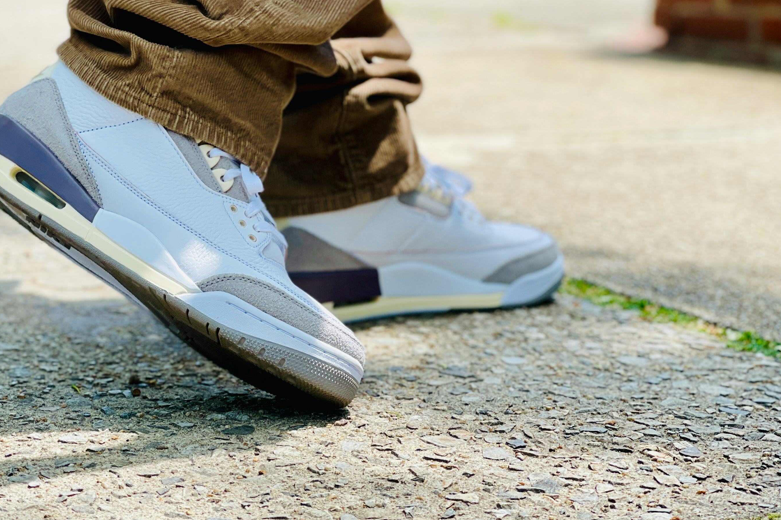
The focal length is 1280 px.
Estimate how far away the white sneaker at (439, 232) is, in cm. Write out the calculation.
Edges: (286, 266), (553, 241)
True span across the view ≈ 30.4 cm
Span in the image = sqrt((553 - 286)^2 + (266 - 241)^2) = 268 px
Distance from the camera = focal length * true span / span in the image = 1280 * 30.4 / 268 = 145.2 cm
